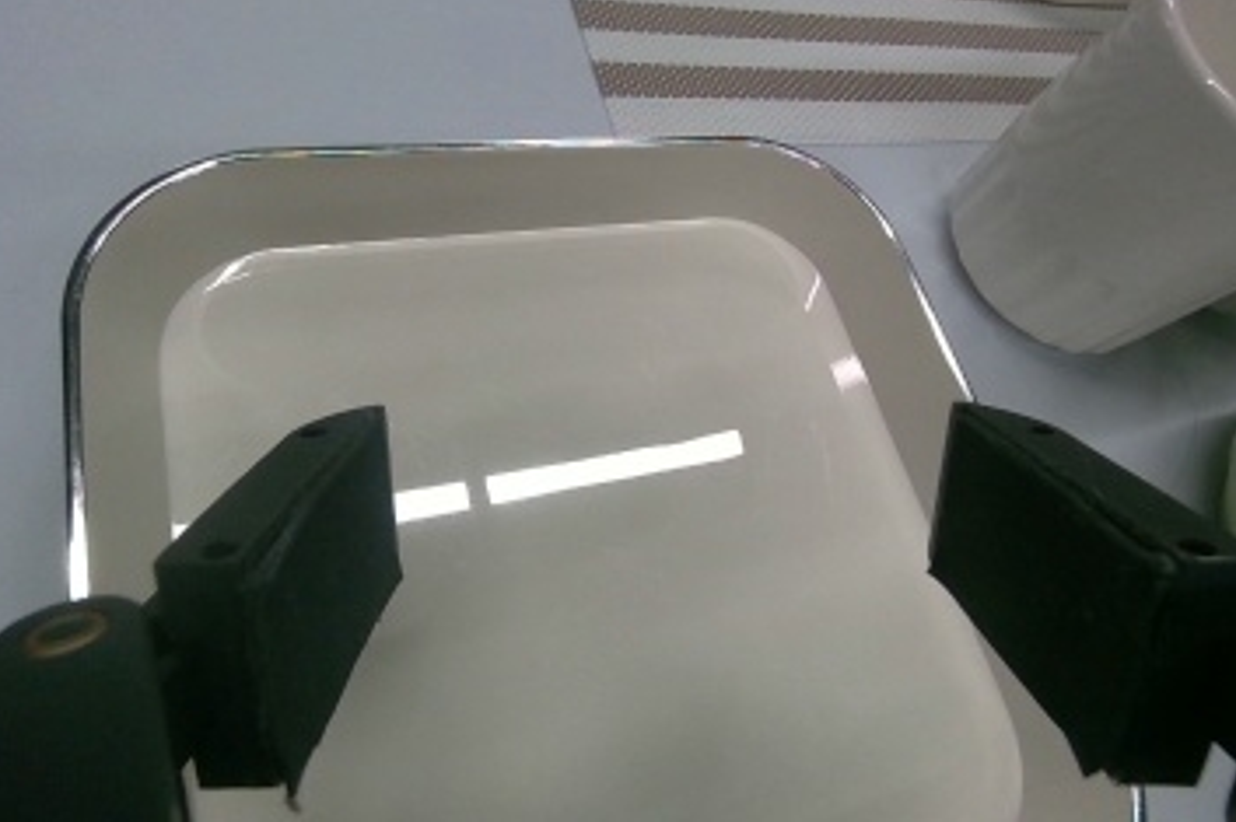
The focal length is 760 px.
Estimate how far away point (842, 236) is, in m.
0.167
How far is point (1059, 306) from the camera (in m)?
0.178
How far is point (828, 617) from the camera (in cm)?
14.4
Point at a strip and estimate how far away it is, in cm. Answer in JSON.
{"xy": [961, 36], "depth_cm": 24.1}
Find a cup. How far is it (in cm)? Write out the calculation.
Pixel: (1146, 197)
Edges: (1099, 42), (1224, 292)
Size in pixels = √((1224 − 1099)² + (292 − 42)²) = 280 px
Real size ≈ 5.9 cm
Depth = focal length × real size ÷ size in pixels = 760 × 5.9 ÷ 280 = 16.0 cm
